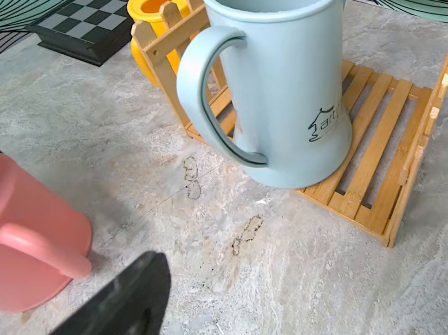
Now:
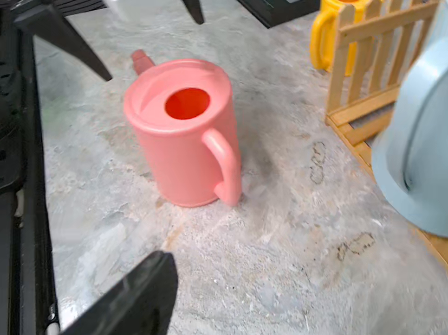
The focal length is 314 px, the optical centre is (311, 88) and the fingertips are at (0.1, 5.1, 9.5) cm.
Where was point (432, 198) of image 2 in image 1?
[288, 161]
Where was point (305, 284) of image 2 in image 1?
[209, 296]
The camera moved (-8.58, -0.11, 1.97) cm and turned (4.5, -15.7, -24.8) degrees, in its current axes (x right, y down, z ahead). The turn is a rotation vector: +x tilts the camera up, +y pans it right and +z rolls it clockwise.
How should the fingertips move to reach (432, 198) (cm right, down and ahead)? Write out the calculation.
In image 1: (288, 161)
Lens distortion: small
With the camera's turn undone = (288, 161) rotated by (-4.5, 15.7, 24.8) degrees = (338, 189)
Shift in x = 338 - 432 = -94 px
Pixels from centre = 338 - 311 = 27 px
Depth = (focal length × move right - pixels from centre × move ahead) / shift = (314 × (-8.58) - 27 × 1.97) / (-94) = (-2694.12 - 53.19) / (-94) = -2747.31 / (-94) = 29.2 cm
Right of the camera ≈ 11.3 cm
Down from the camera ≈ 9.5 cm
Offset = (right, down, depth) - fingertips = (11.3, 9.5, 29.2) - (0.1, 5.1, 9.5) = (11.2, 4.4, 19.7) cm
Would closing now pinch that exact spot? no
